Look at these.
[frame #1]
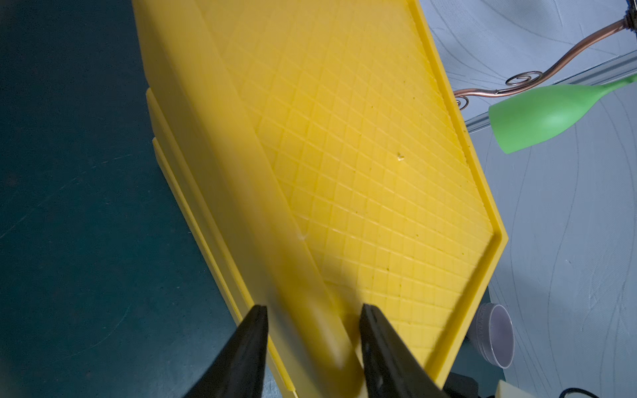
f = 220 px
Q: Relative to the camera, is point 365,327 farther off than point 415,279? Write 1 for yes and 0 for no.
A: 0
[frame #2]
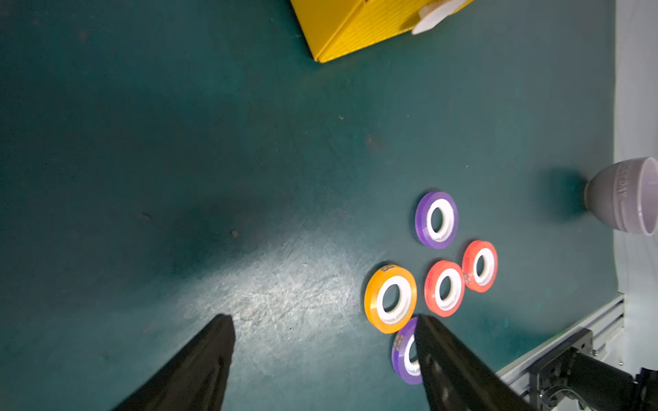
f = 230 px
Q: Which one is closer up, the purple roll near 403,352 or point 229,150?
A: Point 229,150
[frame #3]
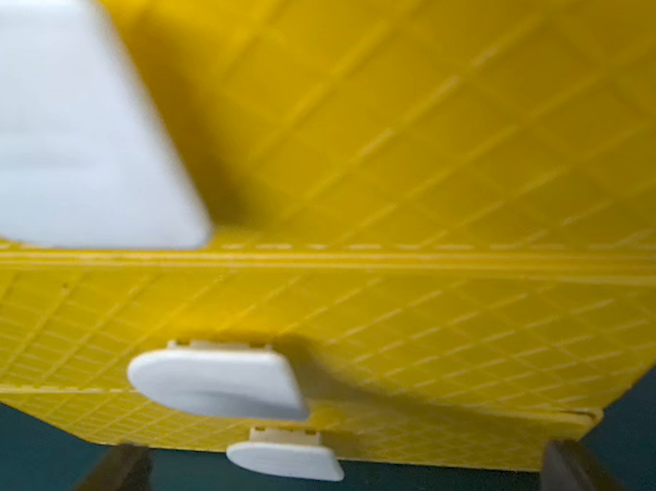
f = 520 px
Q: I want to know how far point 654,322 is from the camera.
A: Approximately 94 mm
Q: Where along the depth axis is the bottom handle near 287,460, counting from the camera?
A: Approximately 179 mm
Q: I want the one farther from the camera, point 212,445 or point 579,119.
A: Point 212,445
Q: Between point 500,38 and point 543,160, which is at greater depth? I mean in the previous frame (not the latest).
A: Point 543,160
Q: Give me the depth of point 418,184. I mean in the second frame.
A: Approximately 218 mm
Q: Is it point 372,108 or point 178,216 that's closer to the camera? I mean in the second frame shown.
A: Point 178,216
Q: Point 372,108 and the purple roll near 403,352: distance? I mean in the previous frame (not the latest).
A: Approximately 203 mm
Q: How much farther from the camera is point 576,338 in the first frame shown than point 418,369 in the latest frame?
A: 384 mm
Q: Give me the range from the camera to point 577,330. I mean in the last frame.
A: Approximately 99 mm
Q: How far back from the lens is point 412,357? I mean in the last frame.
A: Approximately 115 mm
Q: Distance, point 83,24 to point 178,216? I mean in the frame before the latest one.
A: Approximately 99 mm
